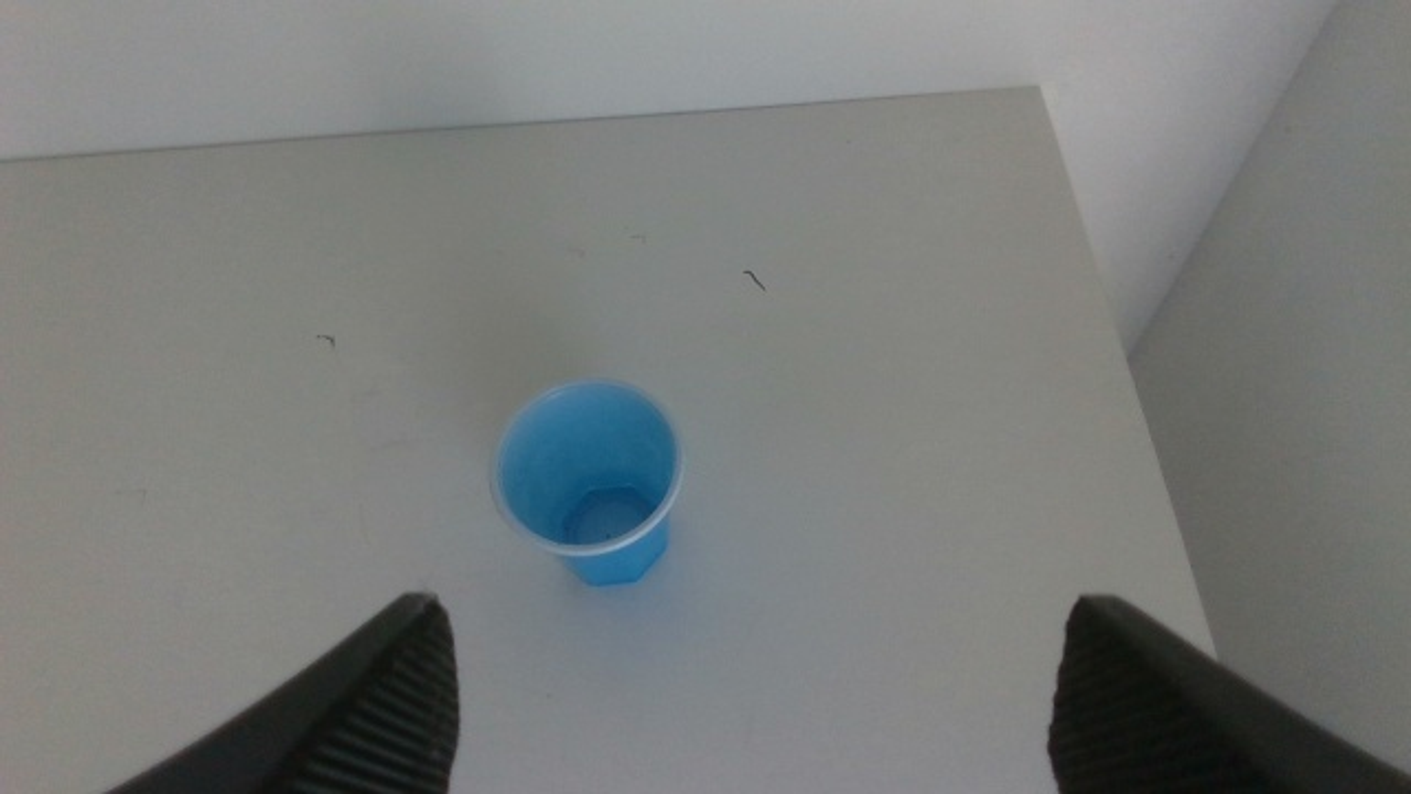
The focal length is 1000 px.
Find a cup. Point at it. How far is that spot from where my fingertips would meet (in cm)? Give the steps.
Where the fingertips would meet: at (761, 660), depth ≈ 11.9 cm
Cup: at (585, 481), depth ≈ 43.6 cm
Ahead = object depth - fingertip depth = 43.6 - 11.9 = 31.7 cm
Right of the fingertips ≈ -5.9 cm
Down from the fingertips ≈ 0.7 cm
Straight-line distance = sqrt(ahead^2 + right^2 + down^2) = sqrt(31.7^2 + (-5.9)^2 + 0.7^2) = 32.3 cm
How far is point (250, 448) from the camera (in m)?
0.476
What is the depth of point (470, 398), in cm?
48.3
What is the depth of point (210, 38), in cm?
49.3
